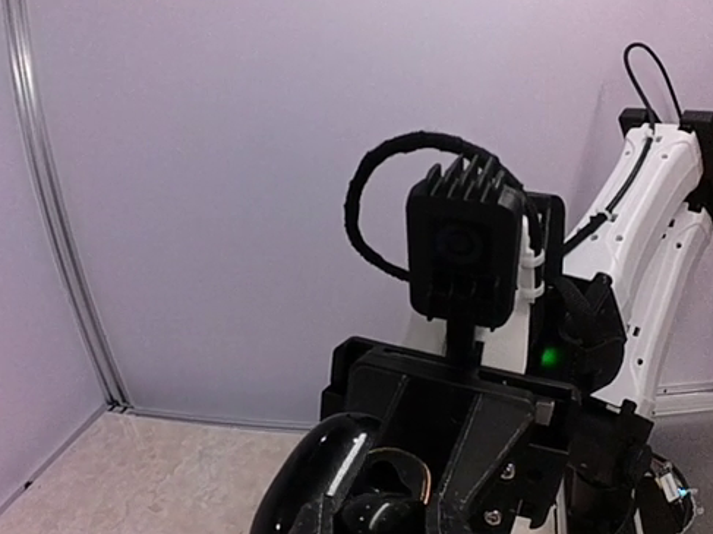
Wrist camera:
Operator: What distance separates the black charging case at 305,477 from the glossy black earbud at 384,525?
Robot: Roughly 3.3 cm.
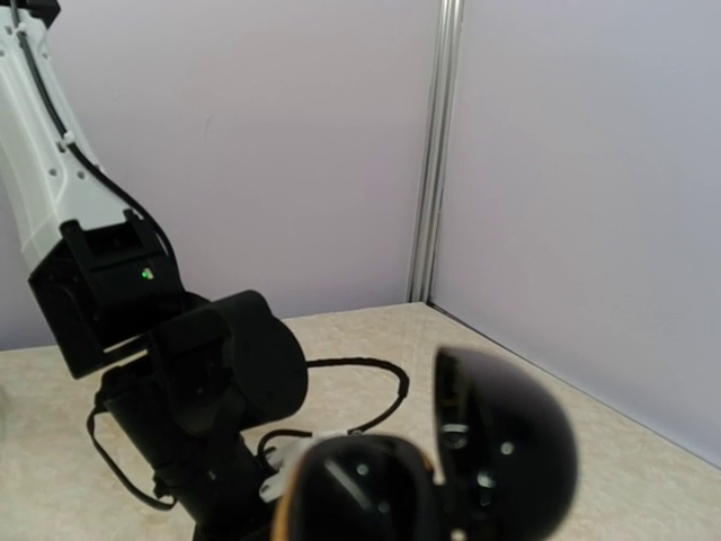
Operator: What distance separates the surface at 91,326 from the metal post at 434,148?
Robot: Roughly 80.6 cm.
